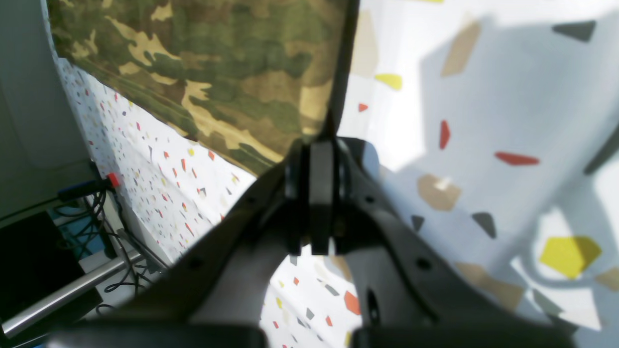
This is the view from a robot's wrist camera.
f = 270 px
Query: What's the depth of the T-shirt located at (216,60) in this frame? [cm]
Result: 15.3 cm
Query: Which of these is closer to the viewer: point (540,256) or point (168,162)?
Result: Point (540,256)
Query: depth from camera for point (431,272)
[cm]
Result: 5.9 cm
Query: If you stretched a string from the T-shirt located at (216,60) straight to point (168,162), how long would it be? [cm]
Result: 16.5 cm
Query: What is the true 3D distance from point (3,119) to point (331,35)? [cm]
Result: 70.6 cm
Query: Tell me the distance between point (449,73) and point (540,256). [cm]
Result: 6.4 cm
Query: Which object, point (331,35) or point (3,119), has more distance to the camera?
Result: Point (3,119)
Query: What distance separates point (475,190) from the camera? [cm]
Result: 8.9 cm
